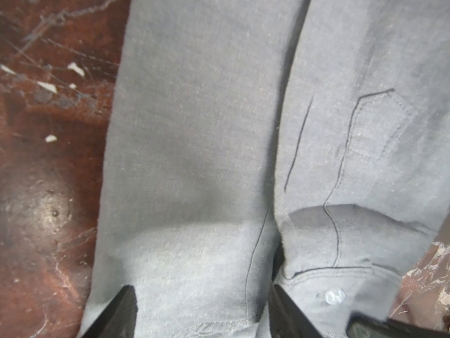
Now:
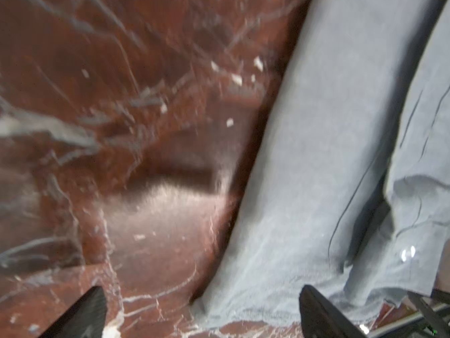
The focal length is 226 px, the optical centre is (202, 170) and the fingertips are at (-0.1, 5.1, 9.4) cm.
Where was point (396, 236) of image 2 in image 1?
[297, 274]
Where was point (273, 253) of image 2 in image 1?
[161, 298]
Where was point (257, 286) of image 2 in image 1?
[148, 337]
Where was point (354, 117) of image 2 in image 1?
[232, 139]
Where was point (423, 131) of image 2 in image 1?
[334, 150]
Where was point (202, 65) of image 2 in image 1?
out of view
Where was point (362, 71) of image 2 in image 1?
[230, 84]
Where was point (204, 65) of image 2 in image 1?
out of view
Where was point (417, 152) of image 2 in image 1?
[330, 174]
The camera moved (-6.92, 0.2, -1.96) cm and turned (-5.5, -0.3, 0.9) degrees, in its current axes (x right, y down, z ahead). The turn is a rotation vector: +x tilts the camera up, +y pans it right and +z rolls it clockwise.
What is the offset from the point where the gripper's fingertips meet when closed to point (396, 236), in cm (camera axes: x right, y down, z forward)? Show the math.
In image 1: (297, 274)
Lens distortion: small
Without the rotation = (297, 274) rotated by (5.5, 0.3, -0.9) degrees = (296, 248)
Parallax in x = 296 - 396 = -100 px
Pixels from centre = 296 - 202 = 94 px
Depth = (focal length * move right - pixels from centre * move ahead) / parallax = (226 * (-6.92) - 94 * (-1.96)) / (-100) = (-1563.92 - (-184.24)) / (-100) = -1379.68 / (-100) = 13.8 cm
Right of the camera ≈ 11.9 cm
Down from the camera ≈ 3.8 cm
From the fingertips = (right, down, depth) - fingertips = (11.9, 3.8, 13.8) - (-0.1, 5.1, 9.4) = (12.0, -1.3, 4.4) cm
Between the fingers? no
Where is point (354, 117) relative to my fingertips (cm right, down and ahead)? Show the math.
In image 1: (232, 139)
Lens distortion: small
Without the rotation = (232, 139) rotated by (5.5, 0.3, -0.9) degrees = (233, 116)
Parallax in x = 233 - 354 = -121 px
Pixels from centre = 233 - 202 = 31 px
Depth = (focal length * move right - pixels from centre * move ahead) / parallax = (226 * (-6.92) - 31 * (-1.96)) / (-121) = (-1563.92 - (-60.76)) / (-121) = -1503.16 / (-121) = 12.4 cm
Right of the camera ≈ 8.4 cm
Down from the camera ≈ -2.7 cm
From the fingertips = (right, down, depth) - fingertips = (8.4, -2.7, 12.4) - (-0.1, 5.1, 9.4) = (8.5, -7.8, 3.0) cm
Between the fingers? no
